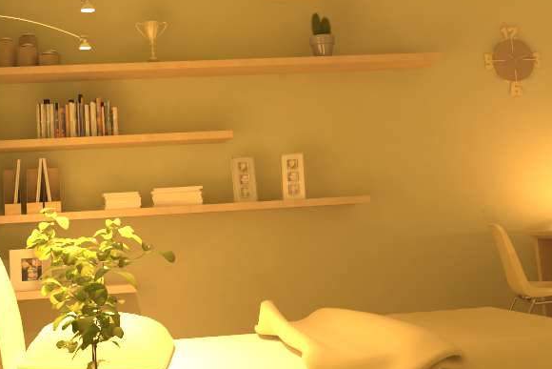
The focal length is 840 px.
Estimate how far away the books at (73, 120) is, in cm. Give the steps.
Edge pixels: (72, 100), (74, 137)
Real span ~ 20.5 cm
Apparent span = sqrt((74 - 72)**2 + (137 - 100)**2) = 37 px
Depth = focal length * real span / apparent span = 840 * 20.5 / 37 = 465.4 cm
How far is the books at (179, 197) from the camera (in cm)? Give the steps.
Edge pixels: (153, 197), (202, 196)
Real span ~ 27.6 cm
Apparent span = sqrt((202 - 153)**2 + (197 - 196)**2) = 49 px
Depth = focal length * real span / apparent span = 840 * 27.6 / 49 = 473.1 cm
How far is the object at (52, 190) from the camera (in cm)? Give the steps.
Edge pixels: (56, 167), (56, 211)
Real span ~ 24.3 cm
Apparent span = 211 - 167 = 44 px
Depth = focal length * real span / apparent span = 840 * 24.3 / 44 = 463.9 cm
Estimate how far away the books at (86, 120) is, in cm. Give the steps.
Edge pixels: (86, 104), (87, 137)
Real span ~ 18.4 cm
Apparent span = sqrt((87 - 86)**2 + (137 - 104)**2) = 33 px
Depth = focal length * real span / apparent span = 840 * 18.4 / 33 = 468.4 cm
